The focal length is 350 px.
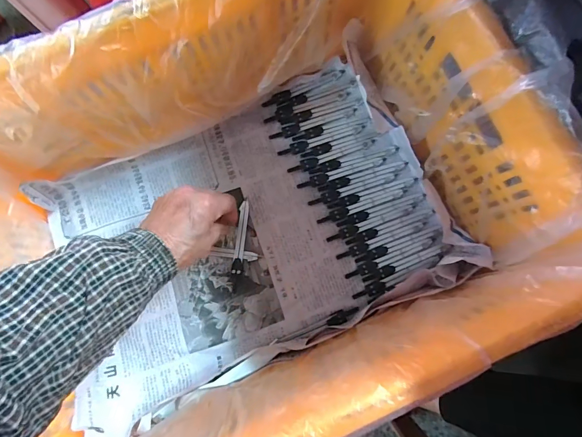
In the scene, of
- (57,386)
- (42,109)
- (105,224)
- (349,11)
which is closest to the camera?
(57,386)

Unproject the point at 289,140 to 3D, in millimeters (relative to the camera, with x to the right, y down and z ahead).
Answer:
(-2, -101, 447)

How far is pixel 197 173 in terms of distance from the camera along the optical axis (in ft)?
1.45

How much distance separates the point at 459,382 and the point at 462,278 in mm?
160

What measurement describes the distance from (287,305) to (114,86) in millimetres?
290

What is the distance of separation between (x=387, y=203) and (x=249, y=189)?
176 mm

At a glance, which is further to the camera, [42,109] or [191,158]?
[191,158]

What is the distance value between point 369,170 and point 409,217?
78 millimetres

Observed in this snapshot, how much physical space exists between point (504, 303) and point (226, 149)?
345 mm

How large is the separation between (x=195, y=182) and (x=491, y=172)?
33.0 cm

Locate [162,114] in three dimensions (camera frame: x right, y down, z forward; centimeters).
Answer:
(-13.3, -10.9, 36.0)

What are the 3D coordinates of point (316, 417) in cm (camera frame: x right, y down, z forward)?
(1.6, 12.5, 21.7)

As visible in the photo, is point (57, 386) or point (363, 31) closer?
point (57, 386)

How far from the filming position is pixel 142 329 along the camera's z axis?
40.7 centimetres

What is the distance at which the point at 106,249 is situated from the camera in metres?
0.26

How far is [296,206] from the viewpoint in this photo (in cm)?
43.9

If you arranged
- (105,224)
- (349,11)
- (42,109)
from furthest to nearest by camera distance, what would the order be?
(105,224)
(349,11)
(42,109)

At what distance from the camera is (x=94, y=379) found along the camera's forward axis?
37.5 centimetres

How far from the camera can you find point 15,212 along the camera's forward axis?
0.37 metres

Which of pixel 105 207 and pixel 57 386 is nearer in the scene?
pixel 57 386

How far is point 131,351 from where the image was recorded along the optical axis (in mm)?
402

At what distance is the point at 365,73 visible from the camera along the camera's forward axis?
422 millimetres

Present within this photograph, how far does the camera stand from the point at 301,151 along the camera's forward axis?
44.3cm
